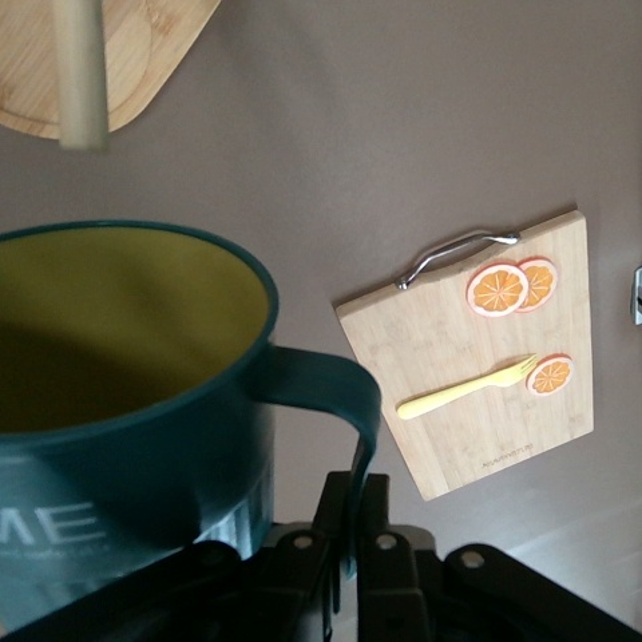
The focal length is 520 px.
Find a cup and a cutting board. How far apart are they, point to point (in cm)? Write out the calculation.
Cup: pixel (122, 371), depth ≈ 16.5 cm
Cutting board: pixel (419, 337), depth ≈ 49.4 cm
Offset in the image plane ≈ 11.4 cm
Depth offset = 49.4 − 16.5 = 32.9 cm
Straight-line distance = √(offset in the image plane² + depth offset²) = √(11.4² + 32.9²) = 34.8 cm
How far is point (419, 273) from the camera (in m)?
0.466
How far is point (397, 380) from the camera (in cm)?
52.0
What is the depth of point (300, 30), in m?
0.331
